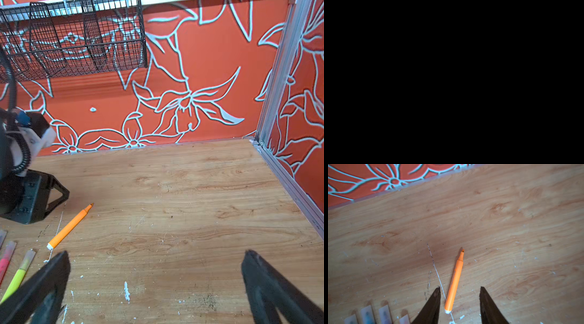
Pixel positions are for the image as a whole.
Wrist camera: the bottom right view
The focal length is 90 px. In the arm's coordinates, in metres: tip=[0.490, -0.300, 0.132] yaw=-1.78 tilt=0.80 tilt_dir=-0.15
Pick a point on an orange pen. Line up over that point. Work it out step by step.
Orange pen: pixel (454, 284)
Where the gripper would land: (460, 283)
Error right in the image ≈ -0.012 m
Error up in the image ≈ -0.002 m
Image right, in the arm's axes = (cos(yaw), sin(yaw)) = (cos(-1.78), sin(-1.78)) = (-0.208, -0.978)
Image up, in the arm's axes = (-sin(yaw), cos(yaw)) = (0.978, -0.208)
Move = error right × image right + error up × image up = -0.012 × (-0.208, -0.978) + (-0.002) × (0.978, -0.208) = (0.001, 0.012) m
Goal = tip + move = (0.490, -0.300) + (0.001, 0.012) = (0.491, -0.288) m
Length of the move = √(0.001² + 0.012²) = 0.012 m
Lined up before moving (within 0.02 m)? 0.012 < 0.02, so yes
